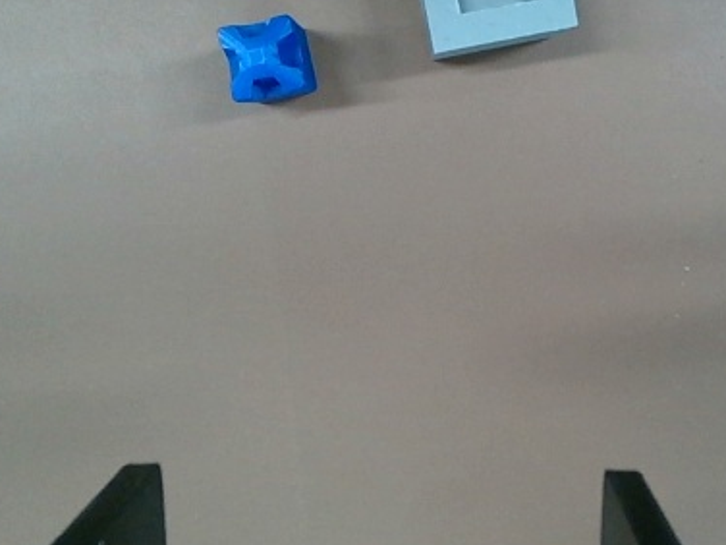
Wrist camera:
Which one is closer up, the spot at pixel (223, 288) or the spot at pixel (555, 4)?
the spot at pixel (555, 4)
I'd like to know the distance between the spot at pixel (304, 277) and the spot at pixel (331, 26).
18 cm
From the camera, how far is the spot at pixel (645, 402)?
57 cm
